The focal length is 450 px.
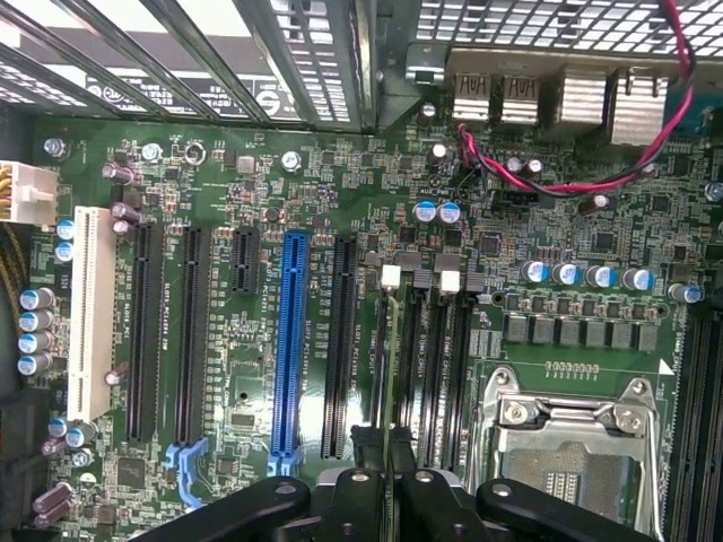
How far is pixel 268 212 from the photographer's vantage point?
0.596 ft

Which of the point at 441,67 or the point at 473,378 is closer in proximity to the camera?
the point at 441,67

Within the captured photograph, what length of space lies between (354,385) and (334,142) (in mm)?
100

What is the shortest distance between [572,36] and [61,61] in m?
0.153

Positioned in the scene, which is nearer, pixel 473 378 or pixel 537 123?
pixel 537 123

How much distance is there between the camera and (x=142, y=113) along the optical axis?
17.7cm

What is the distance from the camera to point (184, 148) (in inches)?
7.23

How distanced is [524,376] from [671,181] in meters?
0.099

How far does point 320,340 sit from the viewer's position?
18.5 cm

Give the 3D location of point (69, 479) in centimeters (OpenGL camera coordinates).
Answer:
(-12.7, -8.9, -19.2)

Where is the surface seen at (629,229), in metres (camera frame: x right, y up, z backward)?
(0.109, 0.019, -0.179)

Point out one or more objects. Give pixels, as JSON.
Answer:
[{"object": "thin green ram stick", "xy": [391, 373]}]

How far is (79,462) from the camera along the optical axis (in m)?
0.189

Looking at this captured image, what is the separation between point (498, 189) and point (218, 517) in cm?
15.0

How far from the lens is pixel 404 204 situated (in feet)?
0.596

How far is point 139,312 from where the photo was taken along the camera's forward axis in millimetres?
183

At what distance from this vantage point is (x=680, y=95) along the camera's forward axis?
0.161 m
